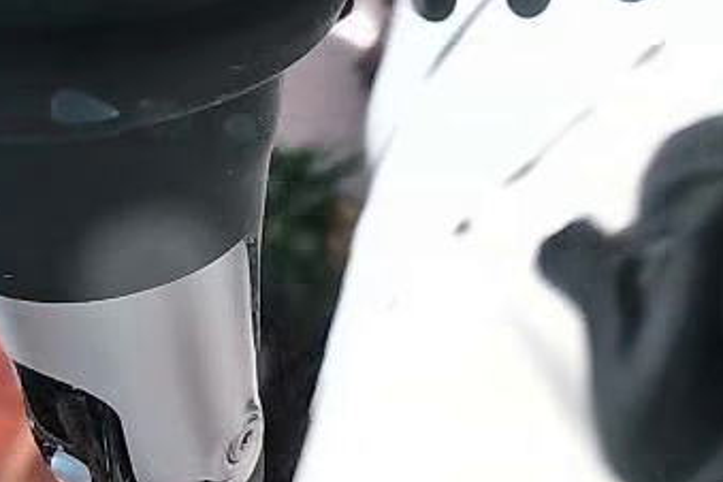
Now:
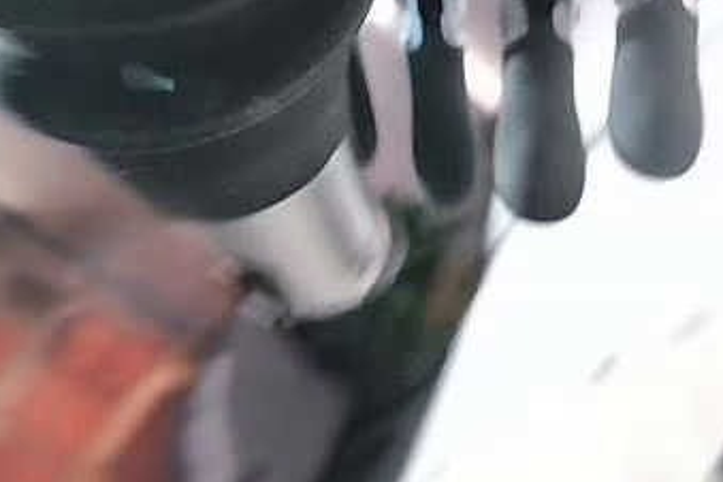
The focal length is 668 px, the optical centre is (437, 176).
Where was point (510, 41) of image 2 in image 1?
moved
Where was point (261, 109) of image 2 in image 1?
on the gripper
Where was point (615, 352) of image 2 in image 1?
[464, 214]
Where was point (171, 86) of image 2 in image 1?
on the gripper
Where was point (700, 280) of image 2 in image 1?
[521, 134]
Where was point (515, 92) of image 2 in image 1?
moved
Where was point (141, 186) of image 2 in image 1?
on the gripper
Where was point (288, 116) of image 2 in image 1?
on the gripper
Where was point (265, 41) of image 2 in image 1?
on the gripper
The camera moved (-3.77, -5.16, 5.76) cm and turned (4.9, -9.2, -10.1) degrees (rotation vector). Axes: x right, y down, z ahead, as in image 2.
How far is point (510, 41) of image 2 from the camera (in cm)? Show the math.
Match in image 1: it moved, so can't triangulate
Depth: about 14.1 cm
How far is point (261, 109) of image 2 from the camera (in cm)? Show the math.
Match in image 1: it moves with the camera, so can't triangulate
Depth: about 6.6 cm
